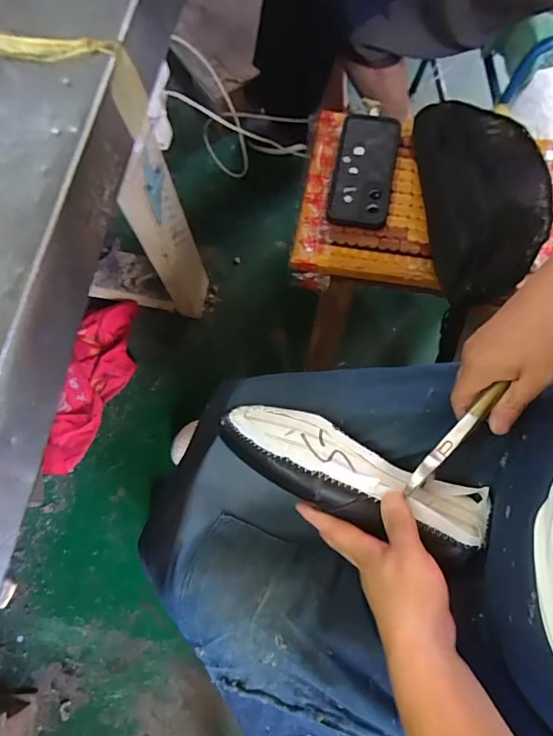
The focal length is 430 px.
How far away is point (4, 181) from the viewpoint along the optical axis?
35.4 centimetres

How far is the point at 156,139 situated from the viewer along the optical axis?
0.749m

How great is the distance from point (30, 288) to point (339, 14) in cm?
70.5

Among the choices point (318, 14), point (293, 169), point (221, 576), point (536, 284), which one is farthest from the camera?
point (293, 169)

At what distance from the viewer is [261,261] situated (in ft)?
3.902

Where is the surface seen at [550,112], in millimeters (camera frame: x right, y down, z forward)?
(761, -662, 1317)

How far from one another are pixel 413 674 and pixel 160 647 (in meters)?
0.755

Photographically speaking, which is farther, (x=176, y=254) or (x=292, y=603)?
(x=176, y=254)

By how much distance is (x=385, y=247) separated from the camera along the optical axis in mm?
603

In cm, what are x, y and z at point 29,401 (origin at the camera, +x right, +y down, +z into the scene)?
(-17.3, 3.1, 31.4)

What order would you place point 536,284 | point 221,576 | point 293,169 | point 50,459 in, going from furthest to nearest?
1. point 293,169
2. point 50,459
3. point 221,576
4. point 536,284

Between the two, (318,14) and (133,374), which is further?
(133,374)

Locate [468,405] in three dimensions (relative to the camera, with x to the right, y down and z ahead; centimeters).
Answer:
(16.9, 4.0, 37.0)

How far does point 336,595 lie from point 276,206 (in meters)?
1.048

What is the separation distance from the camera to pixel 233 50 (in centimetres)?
128.1

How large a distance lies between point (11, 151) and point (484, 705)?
516mm

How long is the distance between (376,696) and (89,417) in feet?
2.897

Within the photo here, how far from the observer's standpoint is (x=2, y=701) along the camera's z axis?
0.793 metres

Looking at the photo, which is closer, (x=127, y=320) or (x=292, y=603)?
(x=292, y=603)

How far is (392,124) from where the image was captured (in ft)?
2.170

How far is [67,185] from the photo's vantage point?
0.352 m

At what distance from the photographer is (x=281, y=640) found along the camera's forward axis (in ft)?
1.124

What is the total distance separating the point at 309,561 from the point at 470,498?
162 millimetres
